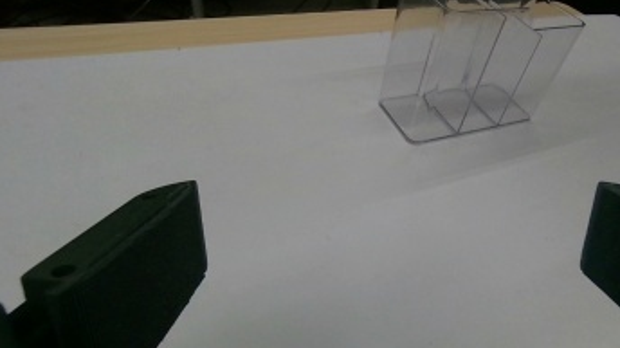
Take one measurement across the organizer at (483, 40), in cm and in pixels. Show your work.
Actual span ≈ 13.2 cm
Opposite edges: (388, 58), (563, 58)
Apparent span = 563 − 388 = 175 px
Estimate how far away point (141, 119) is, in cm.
27.0
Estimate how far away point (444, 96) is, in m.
0.28
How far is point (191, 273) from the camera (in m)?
0.08
